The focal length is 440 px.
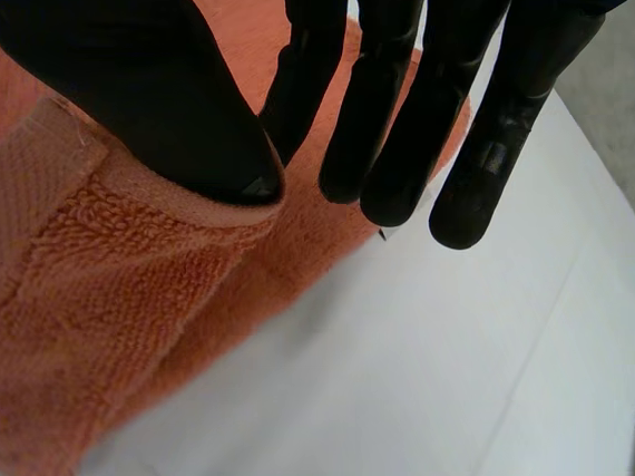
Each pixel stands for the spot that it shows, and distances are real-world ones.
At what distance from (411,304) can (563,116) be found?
1.487 feet

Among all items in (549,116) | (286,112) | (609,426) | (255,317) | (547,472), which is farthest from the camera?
(549,116)

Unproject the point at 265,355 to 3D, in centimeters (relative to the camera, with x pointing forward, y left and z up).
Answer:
(18.7, 2.2, -5.0)

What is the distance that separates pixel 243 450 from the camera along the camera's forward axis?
0.540 ft

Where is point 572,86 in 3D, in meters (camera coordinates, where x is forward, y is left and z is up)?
(0.582, -0.344, 0.205)

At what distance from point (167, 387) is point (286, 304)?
64 mm

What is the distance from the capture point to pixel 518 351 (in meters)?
0.30

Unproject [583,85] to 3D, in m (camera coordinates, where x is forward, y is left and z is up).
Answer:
(0.574, -0.355, 0.204)

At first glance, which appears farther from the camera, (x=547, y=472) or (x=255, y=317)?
(x=547, y=472)

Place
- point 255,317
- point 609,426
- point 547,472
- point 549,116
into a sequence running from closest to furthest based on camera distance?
point 255,317 < point 547,472 < point 609,426 < point 549,116

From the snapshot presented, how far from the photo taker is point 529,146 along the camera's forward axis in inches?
17.66

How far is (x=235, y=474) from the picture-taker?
0.16 meters

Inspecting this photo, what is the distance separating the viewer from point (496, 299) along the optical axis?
30.5 centimetres

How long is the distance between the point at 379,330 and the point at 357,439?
0.06 metres

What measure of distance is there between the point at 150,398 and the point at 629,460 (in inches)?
14.37

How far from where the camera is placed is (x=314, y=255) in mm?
220

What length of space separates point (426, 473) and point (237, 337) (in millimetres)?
116

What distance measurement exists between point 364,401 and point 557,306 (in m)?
0.23

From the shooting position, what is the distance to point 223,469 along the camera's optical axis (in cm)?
15.8

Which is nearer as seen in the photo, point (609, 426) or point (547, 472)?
point (547, 472)

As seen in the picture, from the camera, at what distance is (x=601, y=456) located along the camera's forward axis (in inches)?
12.13

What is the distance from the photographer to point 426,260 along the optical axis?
0.28m

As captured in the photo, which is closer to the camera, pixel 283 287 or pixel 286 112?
pixel 286 112
